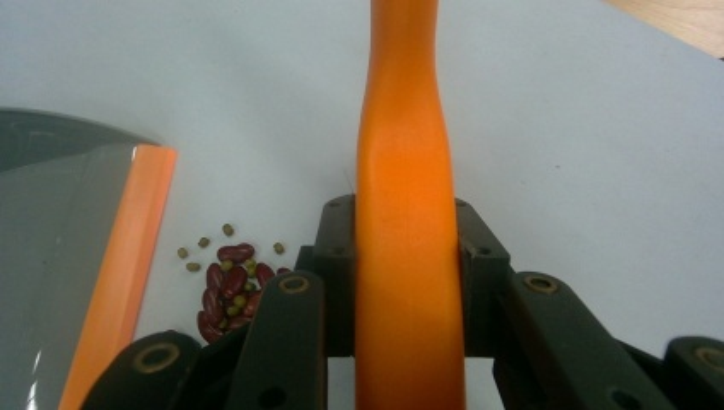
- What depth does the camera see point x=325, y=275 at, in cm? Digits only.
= 7.7
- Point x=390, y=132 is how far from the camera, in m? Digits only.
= 0.093
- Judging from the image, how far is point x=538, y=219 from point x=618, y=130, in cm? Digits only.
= 6.1
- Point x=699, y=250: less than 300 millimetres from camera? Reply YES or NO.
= YES.
